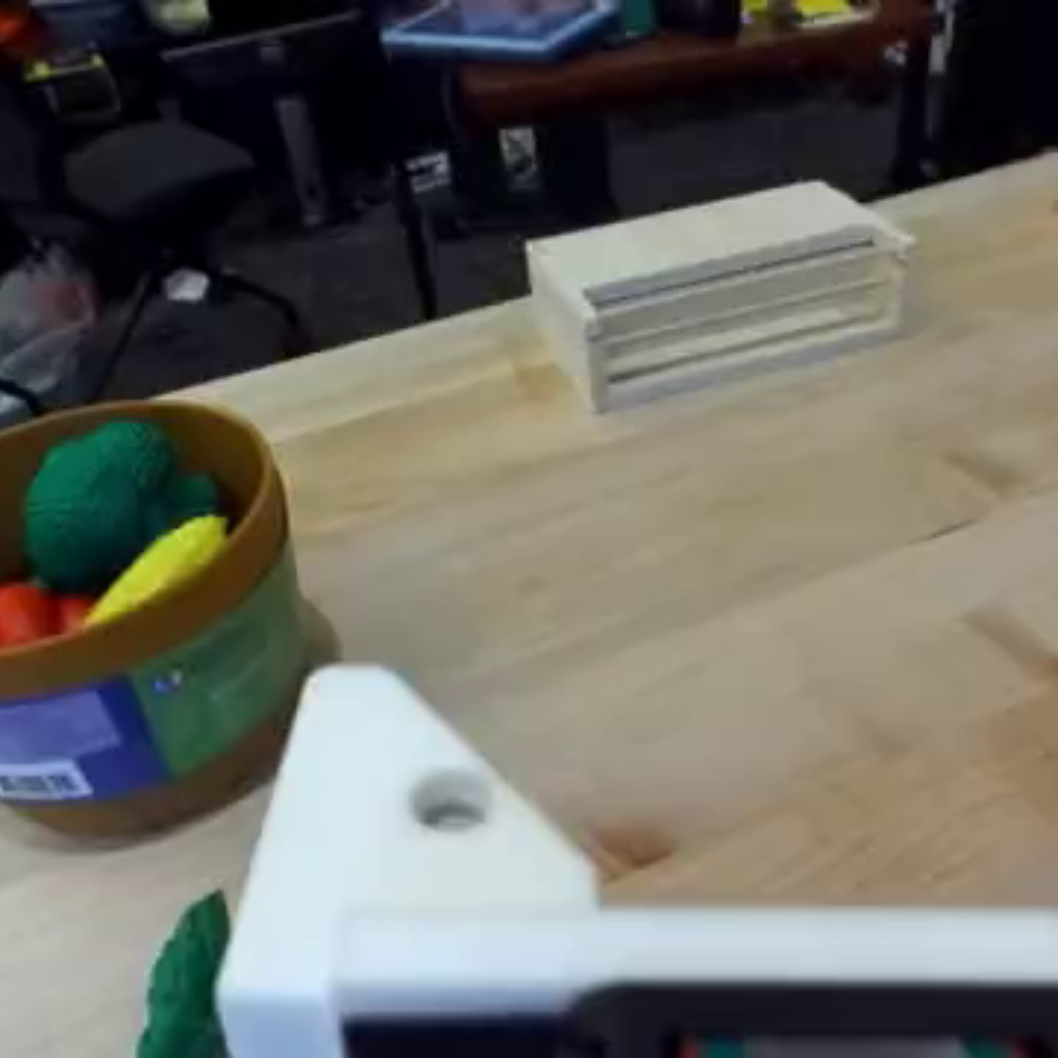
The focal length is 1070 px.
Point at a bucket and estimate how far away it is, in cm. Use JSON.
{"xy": [110, 724], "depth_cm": 32.4}
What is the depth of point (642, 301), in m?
0.551
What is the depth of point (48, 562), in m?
0.366
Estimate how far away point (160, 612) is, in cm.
31.3
